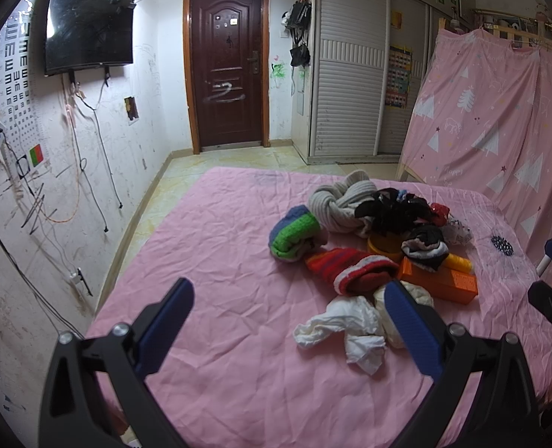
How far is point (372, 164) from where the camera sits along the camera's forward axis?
222.6 centimetres

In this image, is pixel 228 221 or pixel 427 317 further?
pixel 228 221

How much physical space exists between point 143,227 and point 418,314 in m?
1.73

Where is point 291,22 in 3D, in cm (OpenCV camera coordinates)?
(10.5, -176.9, 144.2)

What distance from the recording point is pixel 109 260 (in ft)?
3.43

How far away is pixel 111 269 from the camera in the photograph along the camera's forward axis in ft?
3.44

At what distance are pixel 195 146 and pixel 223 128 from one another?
38.4 cm

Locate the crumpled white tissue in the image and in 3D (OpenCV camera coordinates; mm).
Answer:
(345,327), at (48, 74, 147)

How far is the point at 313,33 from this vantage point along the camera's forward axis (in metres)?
1.40

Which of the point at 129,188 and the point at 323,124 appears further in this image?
the point at 323,124

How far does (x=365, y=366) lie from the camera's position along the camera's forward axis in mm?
131

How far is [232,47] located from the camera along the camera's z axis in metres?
1.86

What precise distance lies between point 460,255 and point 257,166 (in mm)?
2079

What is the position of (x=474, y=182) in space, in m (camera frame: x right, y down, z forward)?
(1.237, -0.253, 1.018)

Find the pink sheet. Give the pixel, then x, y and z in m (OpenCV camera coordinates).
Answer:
(218, 245), at (-0.064, 0.024, 0.249)

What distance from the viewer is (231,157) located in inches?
93.37

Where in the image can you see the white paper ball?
(421, 299)

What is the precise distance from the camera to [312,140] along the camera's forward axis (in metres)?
2.04

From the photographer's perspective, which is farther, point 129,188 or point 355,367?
point 129,188

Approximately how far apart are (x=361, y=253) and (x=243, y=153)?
8.002 feet
